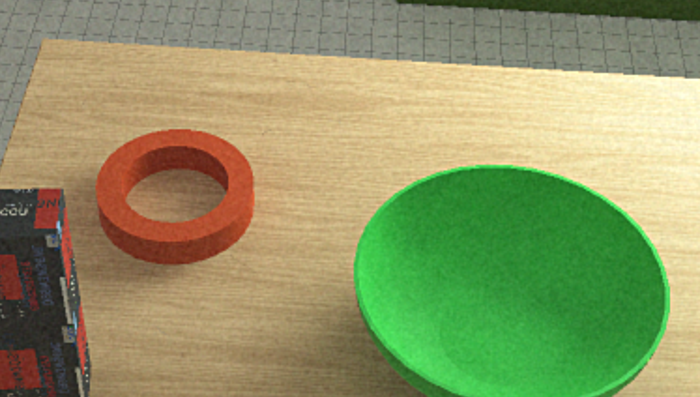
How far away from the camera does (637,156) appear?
1.026 metres

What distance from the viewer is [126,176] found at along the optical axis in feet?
3.165

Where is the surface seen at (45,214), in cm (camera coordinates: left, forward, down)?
(16.6, 73.5, 0.9)

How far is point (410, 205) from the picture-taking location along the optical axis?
2.989 feet

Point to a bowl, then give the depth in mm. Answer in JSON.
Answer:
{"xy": [510, 293], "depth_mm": 922}

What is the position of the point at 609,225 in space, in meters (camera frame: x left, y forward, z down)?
(-0.174, 0.906, 0.018)

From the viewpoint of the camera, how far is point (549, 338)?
89.7cm

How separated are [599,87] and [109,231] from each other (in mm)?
410

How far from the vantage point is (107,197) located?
3.088 ft

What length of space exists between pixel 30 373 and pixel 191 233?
0.161 metres

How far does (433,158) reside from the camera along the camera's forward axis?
3.332 feet

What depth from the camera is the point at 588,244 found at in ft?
3.012

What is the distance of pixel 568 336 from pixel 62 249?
346 millimetres

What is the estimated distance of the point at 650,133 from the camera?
1.044m
